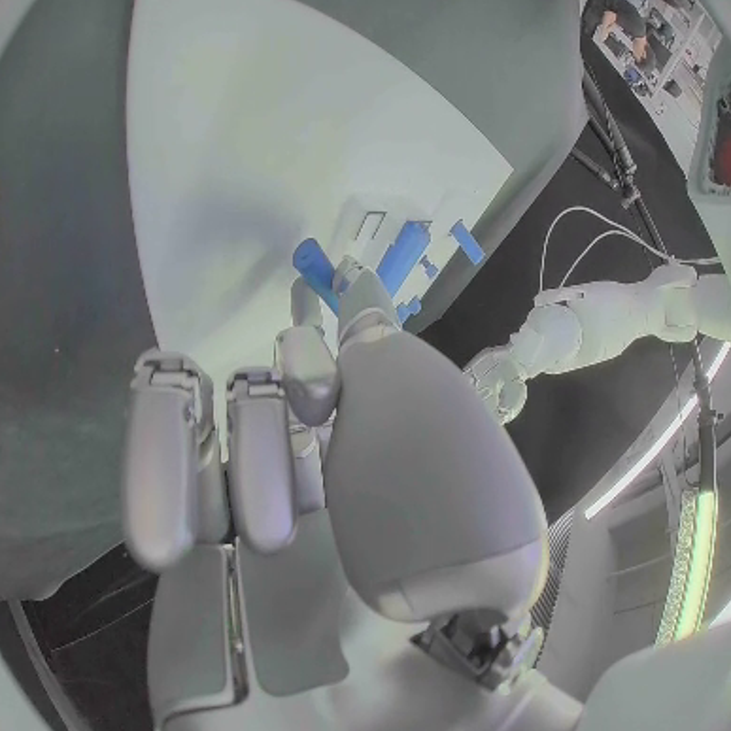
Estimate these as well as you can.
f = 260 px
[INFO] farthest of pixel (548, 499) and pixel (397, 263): pixel (548, 499)
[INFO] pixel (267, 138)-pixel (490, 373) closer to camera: pixel (267, 138)
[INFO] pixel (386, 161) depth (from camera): 5.0 inches
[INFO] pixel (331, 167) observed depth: 4.2 inches
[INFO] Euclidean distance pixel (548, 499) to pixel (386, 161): 53.1 inches
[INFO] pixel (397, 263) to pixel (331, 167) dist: 3.2 inches
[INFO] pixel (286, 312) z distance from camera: 6.9 inches
